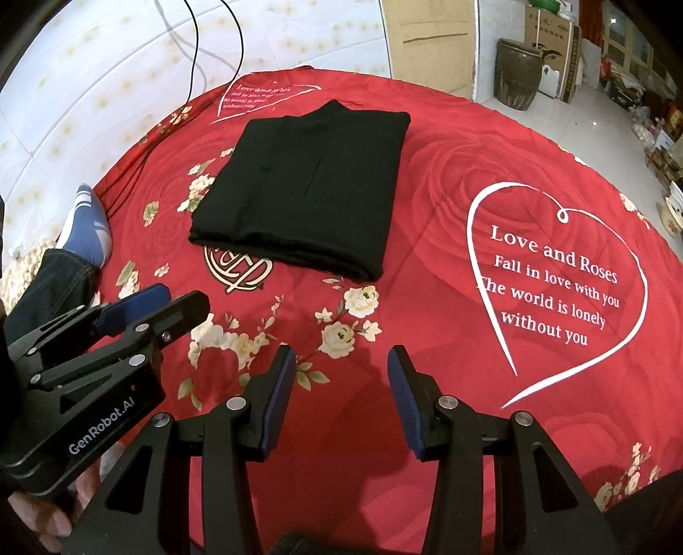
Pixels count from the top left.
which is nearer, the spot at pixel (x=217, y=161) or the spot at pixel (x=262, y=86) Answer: The spot at pixel (x=217, y=161) is closer.
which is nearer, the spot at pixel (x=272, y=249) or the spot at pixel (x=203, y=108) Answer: The spot at pixel (x=272, y=249) is closer.
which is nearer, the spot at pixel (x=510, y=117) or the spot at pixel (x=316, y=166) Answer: The spot at pixel (x=316, y=166) is closer.
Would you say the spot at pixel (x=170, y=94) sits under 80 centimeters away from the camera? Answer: Yep.
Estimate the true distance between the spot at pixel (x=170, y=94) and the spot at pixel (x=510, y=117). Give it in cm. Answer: They're about 180.7 centimeters apart.
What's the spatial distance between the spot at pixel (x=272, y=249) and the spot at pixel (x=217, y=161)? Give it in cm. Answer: My estimate is 22.2 centimeters.
